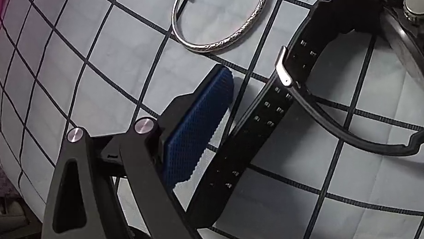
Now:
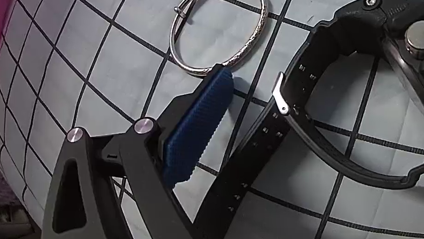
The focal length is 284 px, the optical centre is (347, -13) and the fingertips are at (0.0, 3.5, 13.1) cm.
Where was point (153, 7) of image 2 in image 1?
out of view
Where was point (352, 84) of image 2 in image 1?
[350, 61]
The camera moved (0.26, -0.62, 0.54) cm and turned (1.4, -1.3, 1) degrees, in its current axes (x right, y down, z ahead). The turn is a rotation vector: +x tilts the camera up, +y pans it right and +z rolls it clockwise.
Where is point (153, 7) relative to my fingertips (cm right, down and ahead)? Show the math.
Same point in image 1: out of view, so can't triangulate
Estimated depth ≈ 12.6 cm
Right of the camera ≈ -10.3 cm
Down from the camera ≈ 1.1 cm
Offset = (right, down, depth) - fingertips = (-10.3, 1.1, 12.6) - (0.0, 3.5, 13.1) = (-10.3, -2.4, -0.5) cm
Between the fingers? no
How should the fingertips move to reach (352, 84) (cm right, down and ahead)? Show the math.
Same point in image 1: (350, 61)
Lens distortion: too large to triangulate
Estimated depth ≈ 11.7 cm
Right of the camera = (x - centre x) * depth / focal length = (352 - 347) * 11.7 / 284 = 0.2 cm
Down from the camera = (y - centre y) * depth / focal length = (84 - (-13)) * 11.7 / 284 = 4.0 cm
Offset = (right, down, depth) - fingertips = (0.2, 4.0, 11.7) - (0.0, 3.5, 13.1) = (0.2, 0.5, -1.4) cm
Between the fingers? yes
